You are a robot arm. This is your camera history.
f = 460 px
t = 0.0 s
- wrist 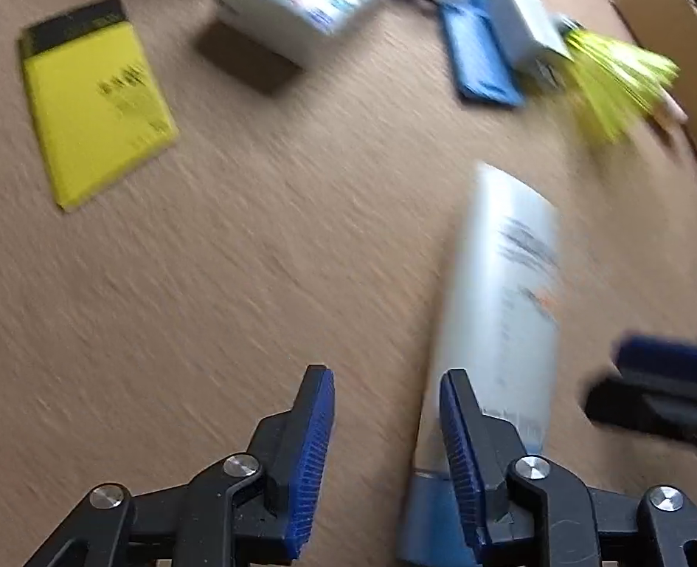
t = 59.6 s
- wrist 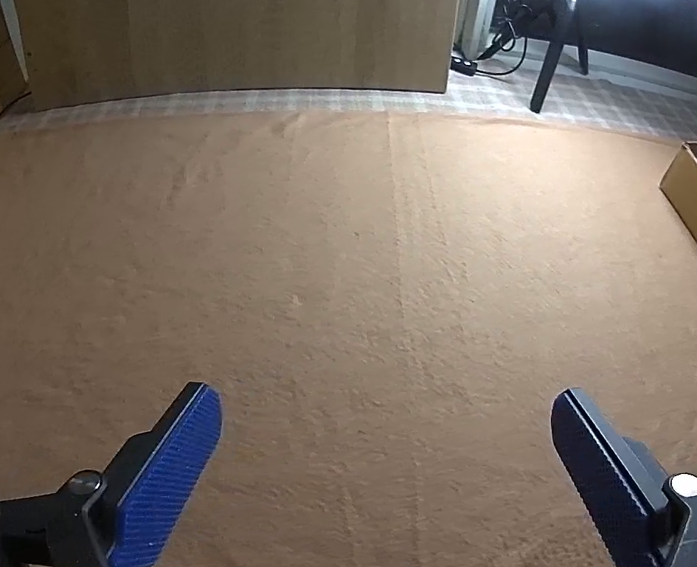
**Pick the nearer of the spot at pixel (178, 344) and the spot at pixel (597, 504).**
the spot at pixel (597, 504)

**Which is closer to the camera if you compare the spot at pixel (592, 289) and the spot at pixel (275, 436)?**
the spot at pixel (275, 436)

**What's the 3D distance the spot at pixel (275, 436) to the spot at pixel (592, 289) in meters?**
about 0.26 meters

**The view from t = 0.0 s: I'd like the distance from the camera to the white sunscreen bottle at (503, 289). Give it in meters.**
about 0.13 meters

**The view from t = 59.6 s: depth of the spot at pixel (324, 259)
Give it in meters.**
about 0.33 meters

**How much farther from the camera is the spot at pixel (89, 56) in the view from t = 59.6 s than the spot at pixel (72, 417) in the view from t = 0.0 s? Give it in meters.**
0.31 meters

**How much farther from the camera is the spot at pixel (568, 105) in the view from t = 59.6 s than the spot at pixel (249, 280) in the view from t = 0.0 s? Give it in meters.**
0.37 meters

